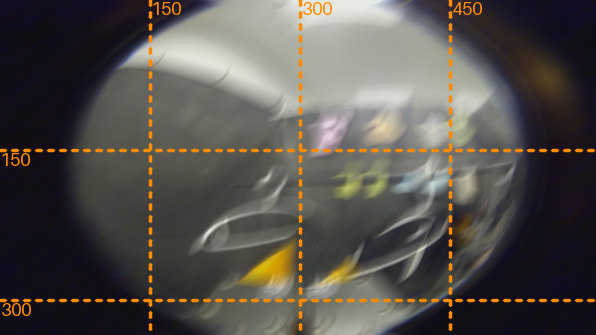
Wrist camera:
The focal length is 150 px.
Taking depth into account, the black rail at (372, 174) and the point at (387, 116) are 98.8 centimeters apart.
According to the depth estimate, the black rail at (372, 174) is 24.8 centimeters from the camera.
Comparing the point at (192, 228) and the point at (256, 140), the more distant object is the point at (256, 140).
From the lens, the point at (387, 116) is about 92.4 centimeters away.
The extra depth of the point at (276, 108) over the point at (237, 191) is 56.4 centimeters.
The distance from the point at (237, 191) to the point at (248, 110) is 76.6 centimeters.
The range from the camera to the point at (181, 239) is 51.0 centimeters.
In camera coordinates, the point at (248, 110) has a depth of 113.1 centimeters.
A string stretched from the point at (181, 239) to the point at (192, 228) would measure 10.8 centimeters.
